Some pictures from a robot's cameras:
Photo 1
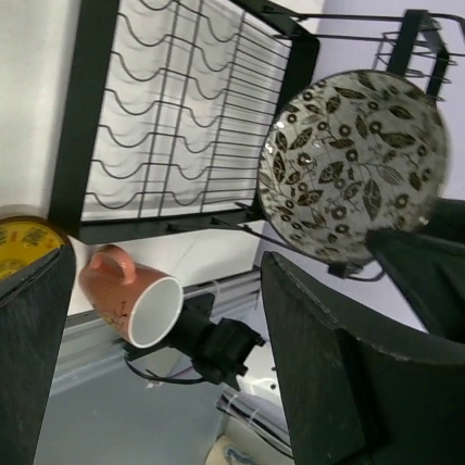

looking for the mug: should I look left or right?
Left
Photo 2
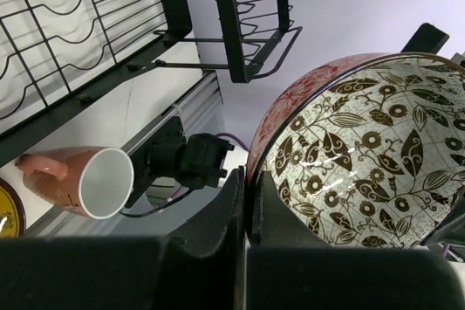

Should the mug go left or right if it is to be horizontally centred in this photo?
Right
